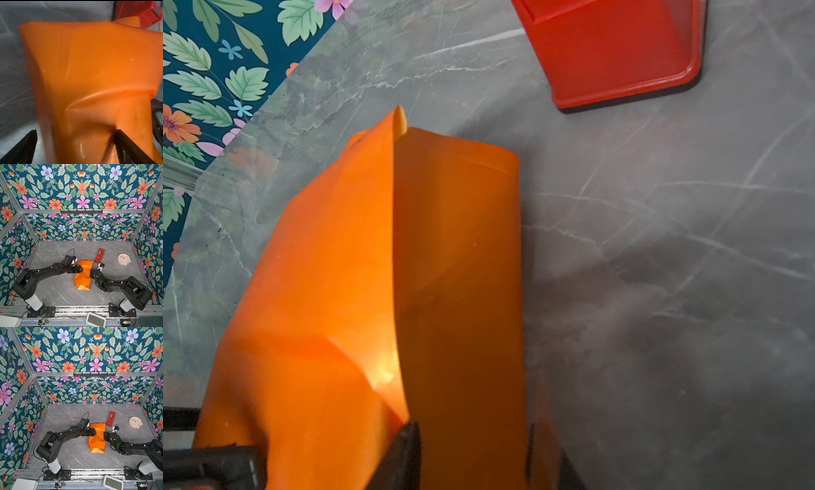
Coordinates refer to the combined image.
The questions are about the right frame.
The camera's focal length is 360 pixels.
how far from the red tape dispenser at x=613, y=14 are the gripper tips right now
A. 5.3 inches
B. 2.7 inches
A
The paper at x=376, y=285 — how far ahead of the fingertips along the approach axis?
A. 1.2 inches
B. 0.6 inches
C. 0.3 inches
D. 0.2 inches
A
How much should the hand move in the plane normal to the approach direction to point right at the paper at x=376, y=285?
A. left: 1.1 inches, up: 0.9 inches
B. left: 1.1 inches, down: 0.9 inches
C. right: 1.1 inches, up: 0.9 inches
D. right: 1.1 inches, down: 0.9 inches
A
